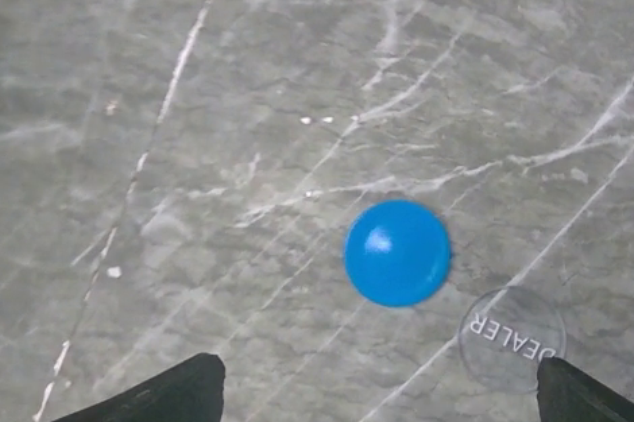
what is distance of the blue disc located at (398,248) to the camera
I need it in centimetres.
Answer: 27.6 centimetres
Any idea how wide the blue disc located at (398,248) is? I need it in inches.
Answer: 2.0 inches
